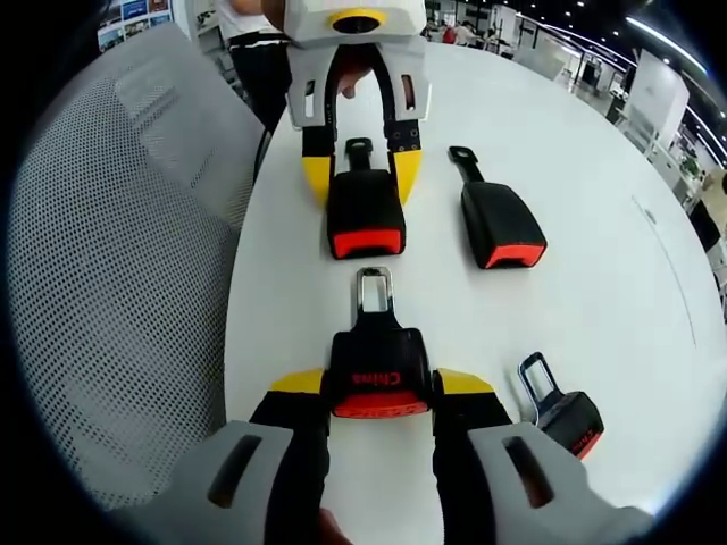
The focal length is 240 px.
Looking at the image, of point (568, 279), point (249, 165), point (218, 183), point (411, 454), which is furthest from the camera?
point (249, 165)

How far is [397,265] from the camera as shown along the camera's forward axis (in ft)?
0.544

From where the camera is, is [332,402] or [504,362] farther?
[504,362]

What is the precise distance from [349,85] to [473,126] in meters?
0.199

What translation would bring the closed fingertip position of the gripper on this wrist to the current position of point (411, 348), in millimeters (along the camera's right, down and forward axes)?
(17, -22, -3)

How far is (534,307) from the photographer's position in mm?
147

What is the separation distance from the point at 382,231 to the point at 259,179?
16.3cm

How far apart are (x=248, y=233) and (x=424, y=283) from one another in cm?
14.8

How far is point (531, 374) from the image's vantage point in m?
0.121

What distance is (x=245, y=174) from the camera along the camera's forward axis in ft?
0.767

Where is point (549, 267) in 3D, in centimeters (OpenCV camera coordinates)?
(15.0, -0.5, 16.4)

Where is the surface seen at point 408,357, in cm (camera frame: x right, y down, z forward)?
(1.9, 4.4, 11.9)

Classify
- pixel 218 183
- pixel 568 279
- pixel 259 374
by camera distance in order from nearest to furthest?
pixel 259 374 → pixel 568 279 → pixel 218 183

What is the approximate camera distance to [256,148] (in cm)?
25.5

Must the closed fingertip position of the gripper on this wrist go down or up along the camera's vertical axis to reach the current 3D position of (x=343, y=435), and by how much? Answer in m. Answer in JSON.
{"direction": "down", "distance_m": 0.028}

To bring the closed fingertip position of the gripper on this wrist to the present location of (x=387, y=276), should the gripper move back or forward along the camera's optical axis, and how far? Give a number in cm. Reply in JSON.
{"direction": "forward", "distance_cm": 3.3}

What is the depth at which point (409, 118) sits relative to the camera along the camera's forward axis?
0.466 ft

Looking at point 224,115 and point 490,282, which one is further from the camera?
point 224,115

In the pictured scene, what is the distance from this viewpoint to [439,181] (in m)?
0.211

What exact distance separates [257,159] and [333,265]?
0.647 ft

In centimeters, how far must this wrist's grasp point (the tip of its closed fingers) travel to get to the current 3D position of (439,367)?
3.6

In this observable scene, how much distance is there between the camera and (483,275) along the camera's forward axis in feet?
0.528

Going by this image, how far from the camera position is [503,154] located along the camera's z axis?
23.8 cm

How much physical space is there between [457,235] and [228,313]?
18.1 cm

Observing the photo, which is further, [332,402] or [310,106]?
[310,106]

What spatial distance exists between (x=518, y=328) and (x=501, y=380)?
39 mm

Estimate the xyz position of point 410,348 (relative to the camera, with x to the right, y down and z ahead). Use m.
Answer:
(0.021, 0.040, 0.122)
